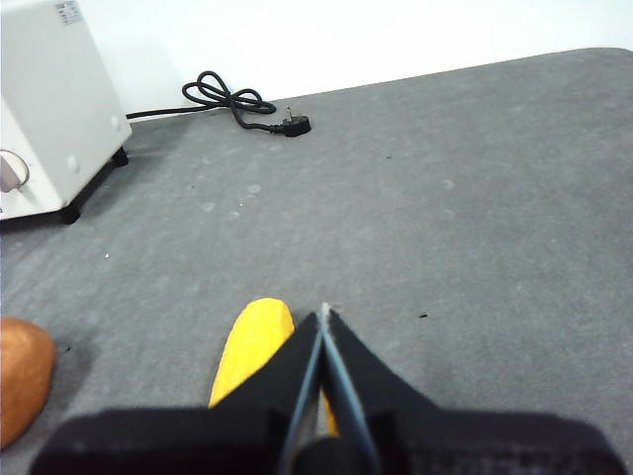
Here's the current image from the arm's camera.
### What distance separates point [75, 112] from the camera (centimeters)? Just the number.
48.7

### Would you say point [428, 265] sits under 40 cm away from the camera? True or false?
True

### Point [361, 155] or point [382, 106]: which one is farther away from the camera?
point [382, 106]

### I need to know: is point [64, 39] over 30 cm from the camera? True or false?
True

### distance camera point [601, 321]
Measure in centimeters. Just the number.
26.3

### Depth estimate for point [69, 299], please. Measure in centimeters. Just the number.
36.8

